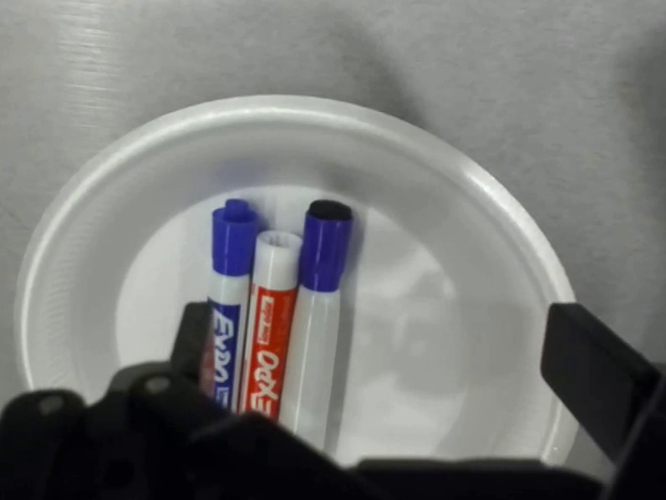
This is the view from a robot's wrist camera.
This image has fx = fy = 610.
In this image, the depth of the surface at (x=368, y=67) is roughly 22.1 cm.
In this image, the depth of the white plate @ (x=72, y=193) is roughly 21.9 cm.
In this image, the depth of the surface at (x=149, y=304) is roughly 26.0 cm.
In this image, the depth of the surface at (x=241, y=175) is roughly 23.1 cm.
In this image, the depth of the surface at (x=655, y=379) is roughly 13.2 cm.
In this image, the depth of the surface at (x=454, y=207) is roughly 22.0 cm.
